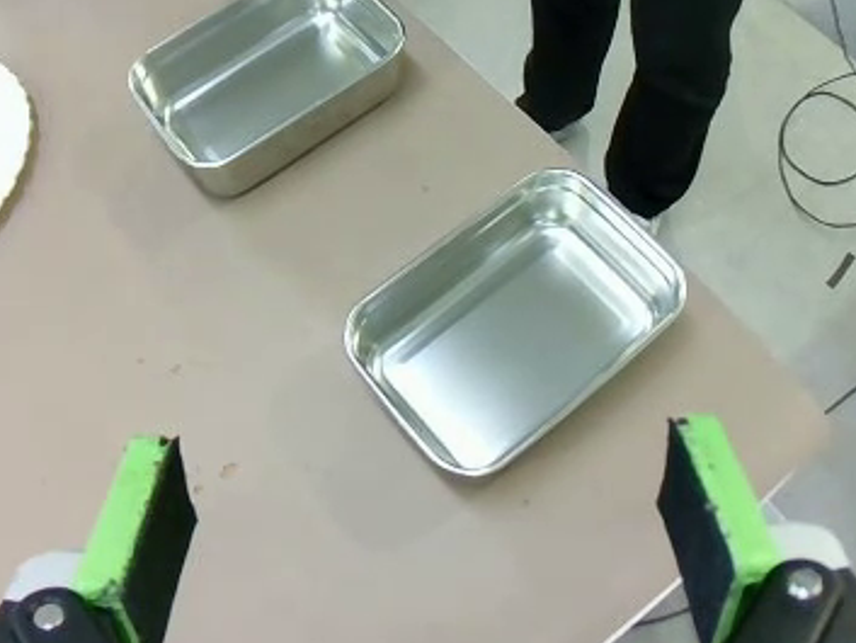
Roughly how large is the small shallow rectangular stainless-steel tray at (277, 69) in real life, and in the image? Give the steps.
Real size ≈ 19.1 cm
Edge pixels: (167, 142), (378, 1)
Apparent size = √((378 - 167)² + (142 - 1)²) = 254 px
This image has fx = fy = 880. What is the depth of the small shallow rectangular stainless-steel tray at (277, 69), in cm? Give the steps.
Depth = focal length · real size / apparent size = 880 · 19.1 / 254 = 66.2 cm
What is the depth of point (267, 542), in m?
0.495
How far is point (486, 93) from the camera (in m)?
0.644
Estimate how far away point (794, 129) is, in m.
1.631
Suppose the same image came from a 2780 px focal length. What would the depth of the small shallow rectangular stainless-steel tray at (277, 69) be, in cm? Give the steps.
Depth = focal length · real size / apparent size = 2780 · 19.1 / 254 = 209.0 cm
